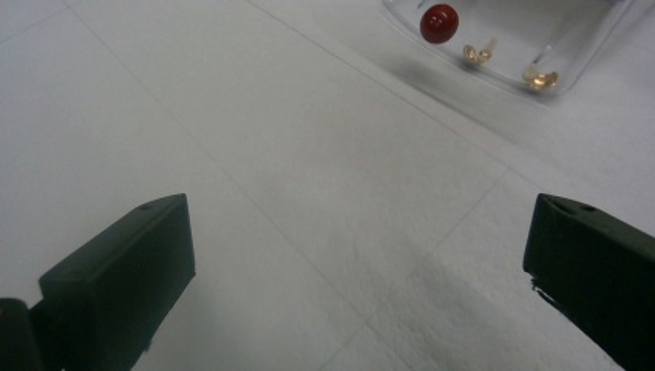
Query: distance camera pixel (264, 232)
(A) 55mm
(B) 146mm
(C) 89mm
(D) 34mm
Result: B
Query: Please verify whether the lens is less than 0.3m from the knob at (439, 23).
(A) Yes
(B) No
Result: A
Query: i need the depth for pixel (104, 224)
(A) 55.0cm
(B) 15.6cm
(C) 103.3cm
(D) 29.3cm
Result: B
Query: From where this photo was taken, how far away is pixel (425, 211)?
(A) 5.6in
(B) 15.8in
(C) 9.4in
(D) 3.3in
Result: A
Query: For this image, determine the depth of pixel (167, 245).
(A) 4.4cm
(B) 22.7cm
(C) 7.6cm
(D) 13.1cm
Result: C
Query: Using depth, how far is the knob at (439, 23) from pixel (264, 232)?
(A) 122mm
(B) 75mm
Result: A
